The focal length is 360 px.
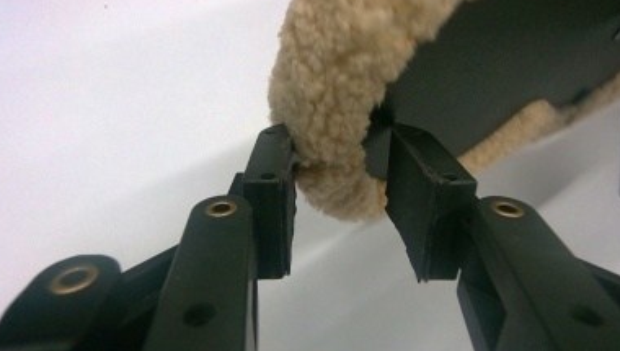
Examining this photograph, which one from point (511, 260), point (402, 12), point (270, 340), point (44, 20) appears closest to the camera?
point (511, 260)

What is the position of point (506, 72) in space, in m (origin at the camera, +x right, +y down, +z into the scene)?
(0.076, -0.040, 0.134)

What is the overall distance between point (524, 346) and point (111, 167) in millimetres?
216

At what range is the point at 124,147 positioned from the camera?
21.6 cm

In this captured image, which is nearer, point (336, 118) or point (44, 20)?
point (336, 118)

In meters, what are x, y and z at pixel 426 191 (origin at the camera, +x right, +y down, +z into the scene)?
(0.027, 0.004, 0.082)

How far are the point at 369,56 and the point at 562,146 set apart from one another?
8.46 inches

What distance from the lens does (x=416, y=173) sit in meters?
0.09

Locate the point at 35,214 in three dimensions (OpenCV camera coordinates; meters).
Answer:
(-0.145, 0.021, 0.190)

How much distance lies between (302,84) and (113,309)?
0.210 feet

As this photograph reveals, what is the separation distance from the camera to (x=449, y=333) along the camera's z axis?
16.4 centimetres

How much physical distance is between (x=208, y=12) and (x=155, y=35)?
4.9cm

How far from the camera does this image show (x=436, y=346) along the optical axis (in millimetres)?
161

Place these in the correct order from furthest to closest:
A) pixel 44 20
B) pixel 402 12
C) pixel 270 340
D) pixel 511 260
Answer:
pixel 44 20 → pixel 270 340 → pixel 402 12 → pixel 511 260

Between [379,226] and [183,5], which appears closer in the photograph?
[379,226]

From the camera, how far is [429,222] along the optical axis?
81 mm

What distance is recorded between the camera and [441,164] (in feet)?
0.28

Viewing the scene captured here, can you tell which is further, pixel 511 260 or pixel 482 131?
pixel 482 131

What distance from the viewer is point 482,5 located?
0.314 ft

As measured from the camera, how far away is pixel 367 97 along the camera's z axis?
9.1cm

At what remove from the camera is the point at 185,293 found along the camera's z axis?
5.5cm

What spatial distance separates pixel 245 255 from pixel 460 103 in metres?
0.11

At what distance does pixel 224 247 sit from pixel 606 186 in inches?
9.90
